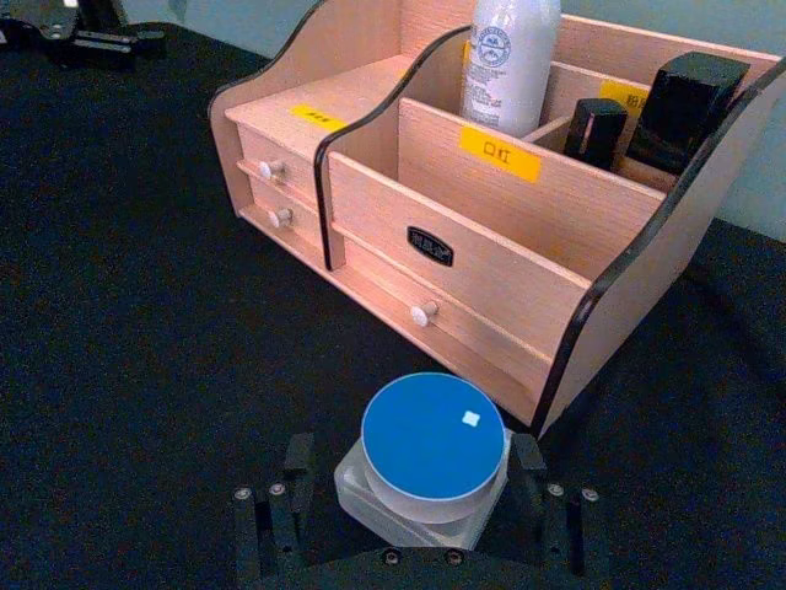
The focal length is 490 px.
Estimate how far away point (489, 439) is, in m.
0.172
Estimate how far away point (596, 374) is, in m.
0.265
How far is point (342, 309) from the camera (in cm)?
30.9
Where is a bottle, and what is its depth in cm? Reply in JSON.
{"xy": [513, 31], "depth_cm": 23.3}
